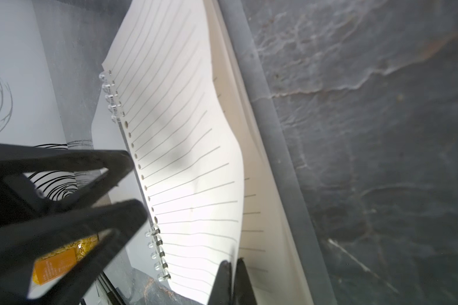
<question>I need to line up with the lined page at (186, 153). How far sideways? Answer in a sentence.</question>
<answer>The off-center distance of the lined page at (186, 153) from the gripper centerline is 2.8 centimetres left.</answer>
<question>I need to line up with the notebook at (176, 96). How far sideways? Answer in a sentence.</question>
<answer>The off-center distance of the notebook at (176, 96) from the gripper centerline is 3.3 centimetres left.</answer>
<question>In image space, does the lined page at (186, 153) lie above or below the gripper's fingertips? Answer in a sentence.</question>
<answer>The lined page at (186, 153) appears above the gripper's fingertips in the frame.</answer>
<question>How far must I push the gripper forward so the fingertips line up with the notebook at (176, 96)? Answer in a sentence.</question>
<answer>Only counting the approach direction, the notebook at (176, 96) is forward of the fingertip plane by 5.4 centimetres.</answer>
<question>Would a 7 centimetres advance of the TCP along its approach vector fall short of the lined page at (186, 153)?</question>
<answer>no</answer>
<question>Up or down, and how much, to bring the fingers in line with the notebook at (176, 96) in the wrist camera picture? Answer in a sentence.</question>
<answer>Measured in the wrist cam image, the notebook at (176, 96)'s vertical distance from the end effector's aim line is 6.7 centimetres up.</answer>
